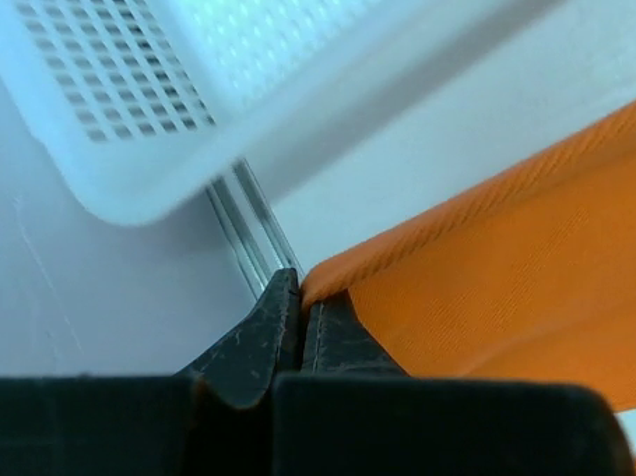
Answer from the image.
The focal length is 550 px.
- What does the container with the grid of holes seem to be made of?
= It seems to be made of white plastic.
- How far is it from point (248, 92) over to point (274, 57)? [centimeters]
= 2.5
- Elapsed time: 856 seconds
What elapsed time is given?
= 856 seconds
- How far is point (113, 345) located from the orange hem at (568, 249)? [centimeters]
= 20.0
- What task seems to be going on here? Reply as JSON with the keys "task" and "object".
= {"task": "gripping and moving or folding a piece of fabric", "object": "orange cloth"}
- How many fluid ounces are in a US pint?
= There are 16 US fluid ounces in a US pint.
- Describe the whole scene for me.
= A dark gripper at the bottom of the view is holding the edge of an orange, finely ribbed cloth that stretches off to the right. Behind it is a pale surface with a narrow silvery strip running across it. A white basket with a grid of holes sits at the upper left.
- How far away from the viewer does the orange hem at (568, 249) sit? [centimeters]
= 16.0
